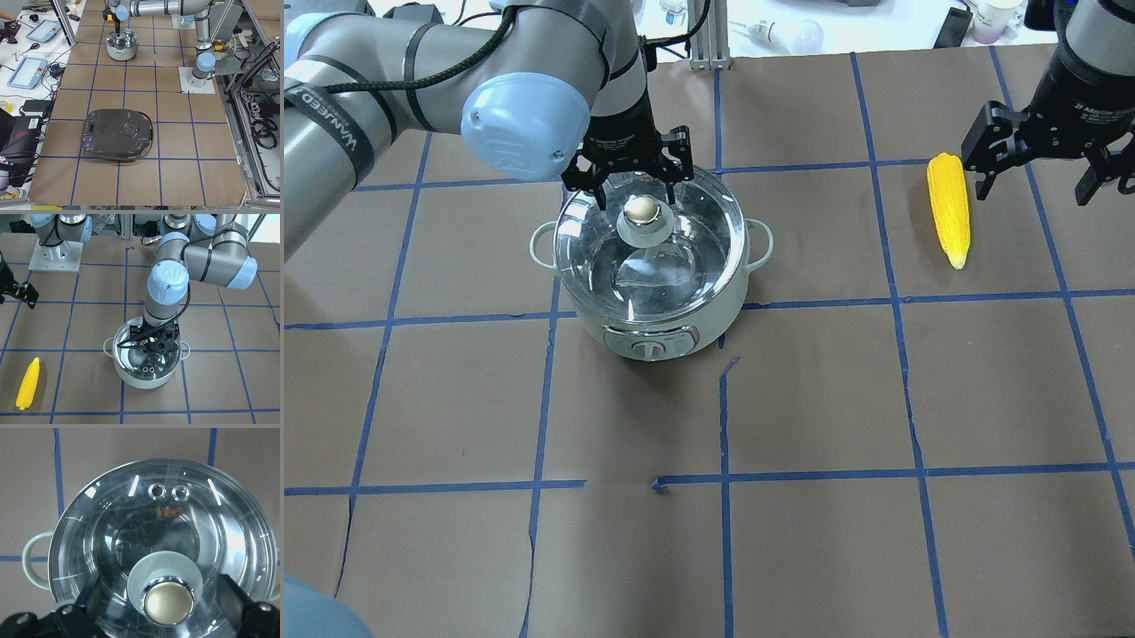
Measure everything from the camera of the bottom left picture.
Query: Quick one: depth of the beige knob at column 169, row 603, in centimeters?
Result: Its depth is about 15.5 centimeters.
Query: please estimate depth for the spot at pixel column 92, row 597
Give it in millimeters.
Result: I'd estimate 125 millimeters.
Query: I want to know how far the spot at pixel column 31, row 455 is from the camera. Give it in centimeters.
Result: About 31.1 centimeters.
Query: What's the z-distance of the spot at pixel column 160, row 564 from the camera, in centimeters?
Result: It's roughly 16.7 centimeters from the lens.
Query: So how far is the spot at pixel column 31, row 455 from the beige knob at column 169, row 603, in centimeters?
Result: The distance is about 30.0 centimeters.
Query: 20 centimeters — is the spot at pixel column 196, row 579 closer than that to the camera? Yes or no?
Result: Yes
